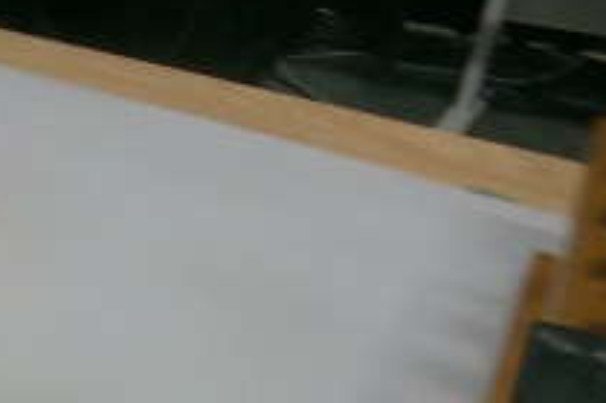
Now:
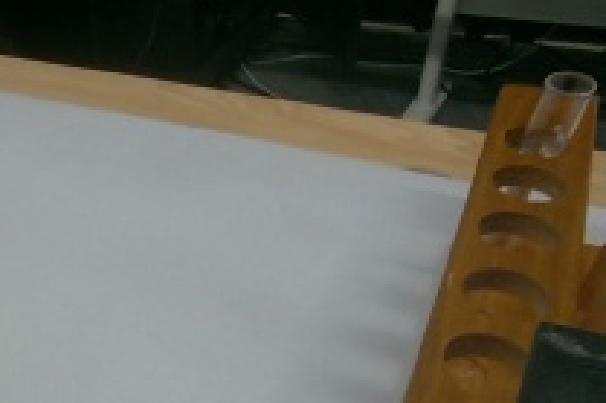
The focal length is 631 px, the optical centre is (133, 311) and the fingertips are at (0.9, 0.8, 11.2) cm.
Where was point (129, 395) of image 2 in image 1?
out of view
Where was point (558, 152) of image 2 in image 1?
out of view
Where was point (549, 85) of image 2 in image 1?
out of view
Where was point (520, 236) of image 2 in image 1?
out of view
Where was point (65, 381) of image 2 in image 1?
[116, 391]
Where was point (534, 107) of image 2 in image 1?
out of view
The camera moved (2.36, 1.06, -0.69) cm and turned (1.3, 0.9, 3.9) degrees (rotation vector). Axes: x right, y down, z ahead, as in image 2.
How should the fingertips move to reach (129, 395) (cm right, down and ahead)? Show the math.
Same point in image 1: out of view, so can't triangulate
Depth by eye ≈ 27.3 cm
Right of the camera = (x - centre x) × depth / focal length = (129 - 133) × 27.3 / 631 = -0.2 cm
Down from the camera = (y - centre y) × depth / focal length = (395 - 311) × 27.3 / 631 = 3.6 cm
Offset = (right, down, depth) - fingertips = (-0.2, 3.6, 27.3) - (0.9, 0.8, 11.2) = (-1.1, 2.8, 16.1) cm
Between the fingers? no
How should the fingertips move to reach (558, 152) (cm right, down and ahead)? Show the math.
Same point in image 1: out of view, so can't triangulate
Depth by eye ≈ 22.1 cm
Right of the camera = (x - centre x) × depth / focal length = (558 - 133) × 22.1 / 631 = 14.9 cm
Down from the camera = (y - centre y) × depth / focal length = (152 - 311) × 22.1 / 631 = -5.6 cm
Offset = (right, down, depth) - fingertips = (14.9, -5.6, 22.1) - (0.9, 0.8, 11.2) = (14.0, -6.4, 10.9) cm
Between the fingers? no
